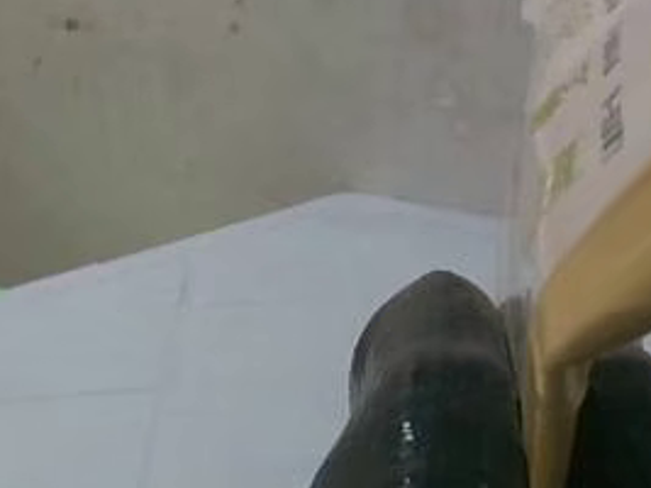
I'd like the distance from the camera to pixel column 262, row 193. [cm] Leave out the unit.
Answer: 93.9
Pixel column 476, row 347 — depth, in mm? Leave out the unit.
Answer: 72
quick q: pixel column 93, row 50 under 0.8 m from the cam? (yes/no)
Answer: No.
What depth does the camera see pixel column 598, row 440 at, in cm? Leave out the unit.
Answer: 6.6
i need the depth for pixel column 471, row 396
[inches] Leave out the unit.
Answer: 2.6
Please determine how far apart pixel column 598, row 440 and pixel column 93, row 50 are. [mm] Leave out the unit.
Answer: 993
